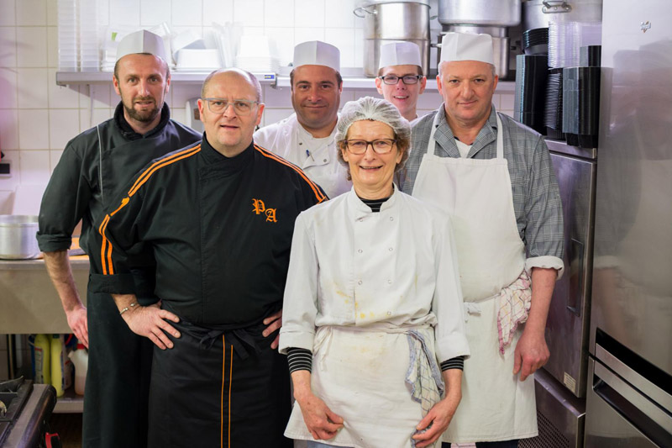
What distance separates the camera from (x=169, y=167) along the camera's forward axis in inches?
73.5

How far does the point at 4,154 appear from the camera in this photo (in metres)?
3.78

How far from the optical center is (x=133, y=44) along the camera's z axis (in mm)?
2357

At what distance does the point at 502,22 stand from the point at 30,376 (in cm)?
288

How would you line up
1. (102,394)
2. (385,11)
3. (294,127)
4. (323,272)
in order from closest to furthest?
(323,272) → (102,394) → (294,127) → (385,11)

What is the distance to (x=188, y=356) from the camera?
184cm

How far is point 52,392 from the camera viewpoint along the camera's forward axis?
96.8 inches

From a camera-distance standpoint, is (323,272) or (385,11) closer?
(323,272)

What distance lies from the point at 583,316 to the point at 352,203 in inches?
32.8

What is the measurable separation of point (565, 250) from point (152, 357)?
4.29ft

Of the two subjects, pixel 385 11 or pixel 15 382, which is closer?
pixel 15 382

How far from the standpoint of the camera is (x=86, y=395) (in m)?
2.20

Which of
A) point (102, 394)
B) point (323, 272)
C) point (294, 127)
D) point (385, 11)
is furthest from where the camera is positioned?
point (385, 11)

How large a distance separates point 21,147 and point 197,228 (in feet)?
7.90

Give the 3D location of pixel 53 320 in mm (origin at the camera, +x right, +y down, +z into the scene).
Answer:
(-1243, 425, 3119)

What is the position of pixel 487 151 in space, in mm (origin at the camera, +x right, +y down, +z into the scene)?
(423, -202, 1981)

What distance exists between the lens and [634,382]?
1.81 m

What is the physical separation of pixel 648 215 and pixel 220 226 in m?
1.06

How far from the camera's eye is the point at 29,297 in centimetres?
310

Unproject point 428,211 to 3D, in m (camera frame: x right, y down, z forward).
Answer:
(0.23, -0.03, 1.75)

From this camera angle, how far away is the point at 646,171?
1.73m

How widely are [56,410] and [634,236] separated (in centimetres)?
267
